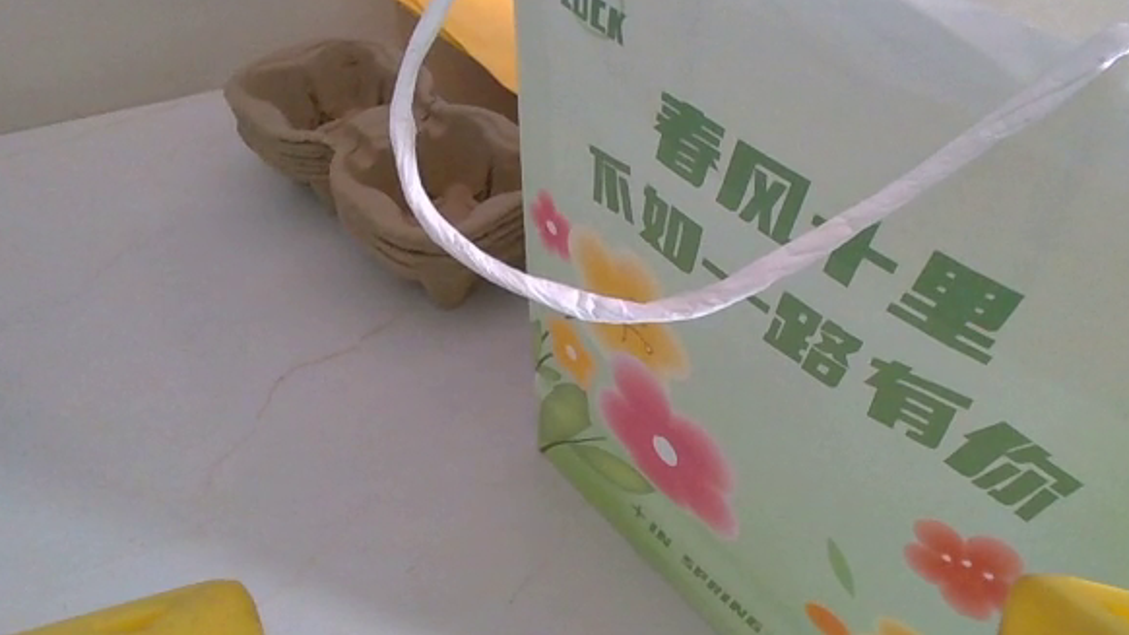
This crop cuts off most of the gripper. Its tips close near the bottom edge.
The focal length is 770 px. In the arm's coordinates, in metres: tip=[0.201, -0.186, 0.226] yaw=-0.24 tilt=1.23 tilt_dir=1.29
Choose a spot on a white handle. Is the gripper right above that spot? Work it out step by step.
White handle: pixel (1116, 43)
Going straight down, the gripper lands: below the image
Offset right in the image ≈ 0.060 m
Offset up in the image ≈ 0.055 m
Image right, in the arm's axes = (cos(yaw), sin(yaw)) = (cos(-0.24), sin(-0.24)) = (0.971, -0.238)
Image up, in the arm's axes = (-sin(yaw), cos(yaw)) = (0.238, 0.971)
Move = offset right * image right + offset up * image up = 0.060 * (0.971, -0.238) + 0.055 * (0.238, 0.971) = (0.071, 0.039) m
Target = tip + move = (0.201, -0.186) + (0.071, 0.039) = (0.272, -0.147) m
Distance to move = sqrt(0.071^2 + 0.039^2) = 0.081 m
Lined up (within 0.02 m)? 0.081 >= 0.02, so no
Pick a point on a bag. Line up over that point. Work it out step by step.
Bag: pixel (961, 383)
Going straight down, the gripper lands: below the image
Offset right in the image ≈ 0.066 m
Offset up in the image ≈ 0.054 m
Image right, in the arm's axes = (cos(yaw), sin(yaw)) = (cos(-0.24), sin(-0.24)) = (0.971, -0.238)
Image up, in the arm's axes = (-sin(yaw), cos(yaw)) = (0.238, 0.971)
Move = offset right * image right + offset up * image up = 0.066 * (0.971, -0.238) + 0.054 * (0.238, 0.971) = (0.077, 0.037) m
Target = tip + move = (0.201, -0.186) + (0.077, 0.037) = (0.278, -0.149) m
Distance to move = sqrt(0.077^2 + 0.037^2) = 0.085 m
Already lined up (within 0.02 m)? 0.085 >= 0.02, so no
